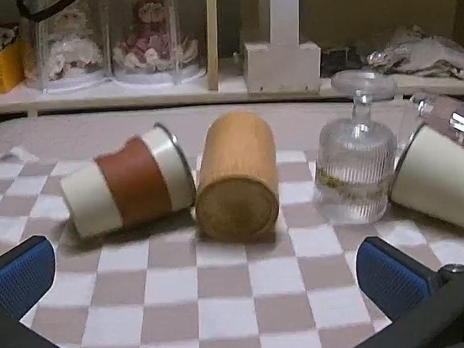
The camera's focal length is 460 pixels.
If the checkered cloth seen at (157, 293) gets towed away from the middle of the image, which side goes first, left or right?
Left

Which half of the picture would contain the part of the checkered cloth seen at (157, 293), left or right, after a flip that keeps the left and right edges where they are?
Left

